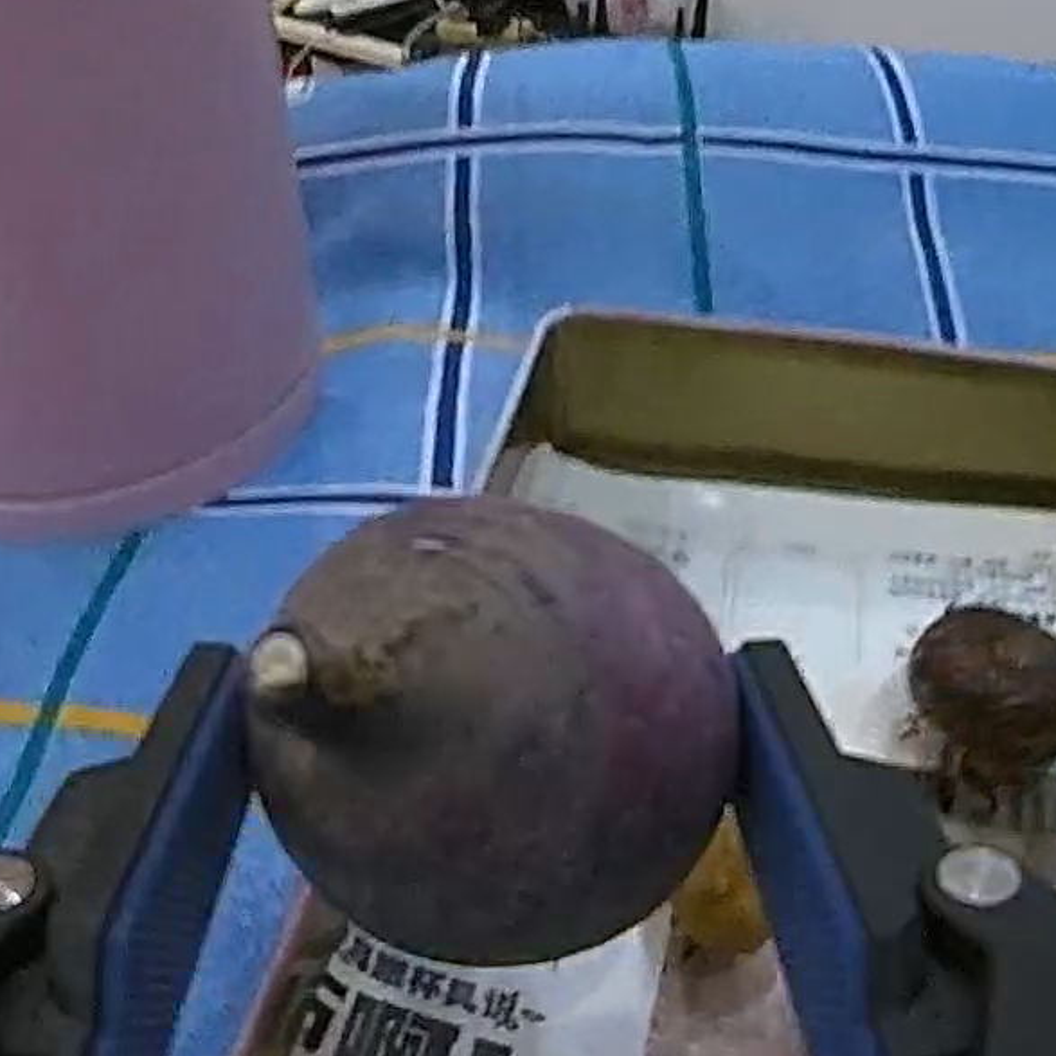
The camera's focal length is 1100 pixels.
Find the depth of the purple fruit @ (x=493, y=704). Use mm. About 91 millimetres
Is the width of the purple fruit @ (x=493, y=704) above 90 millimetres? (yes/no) No
